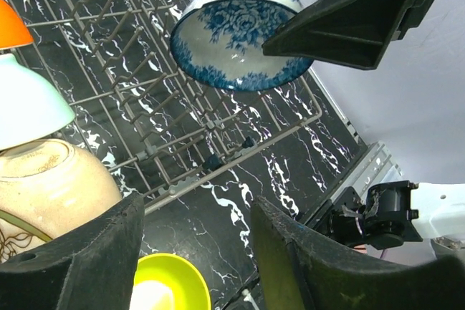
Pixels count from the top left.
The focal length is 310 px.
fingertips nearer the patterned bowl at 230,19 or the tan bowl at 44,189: The tan bowl
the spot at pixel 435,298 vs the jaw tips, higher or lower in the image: Lower
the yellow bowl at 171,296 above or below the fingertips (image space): Below
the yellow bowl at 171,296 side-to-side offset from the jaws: 3 centimeters left
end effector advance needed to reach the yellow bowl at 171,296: 3 centimeters
